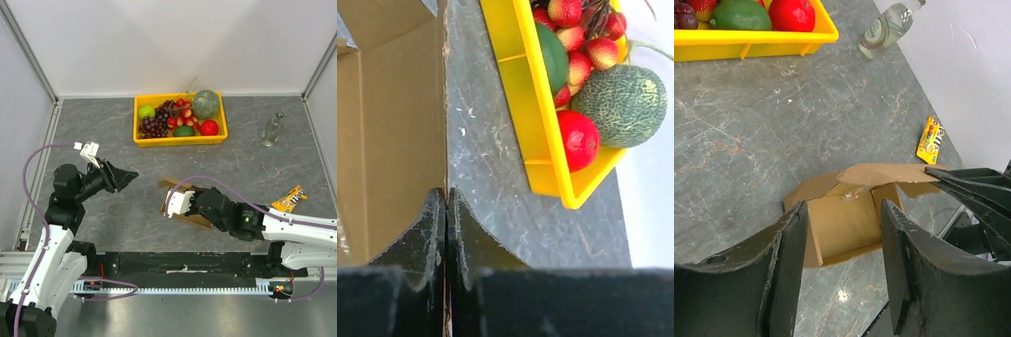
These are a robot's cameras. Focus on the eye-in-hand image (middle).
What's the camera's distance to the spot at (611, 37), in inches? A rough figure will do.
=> 20 inches.
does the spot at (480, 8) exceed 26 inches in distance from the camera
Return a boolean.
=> false
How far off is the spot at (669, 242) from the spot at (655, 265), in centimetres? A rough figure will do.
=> Best guess: 6 centimetres.
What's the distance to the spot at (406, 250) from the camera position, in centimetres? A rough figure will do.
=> 9 centimetres from the camera.
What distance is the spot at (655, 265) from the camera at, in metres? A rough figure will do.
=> Roughly 0.78 metres.
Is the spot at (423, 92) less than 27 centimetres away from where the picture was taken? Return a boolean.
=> true
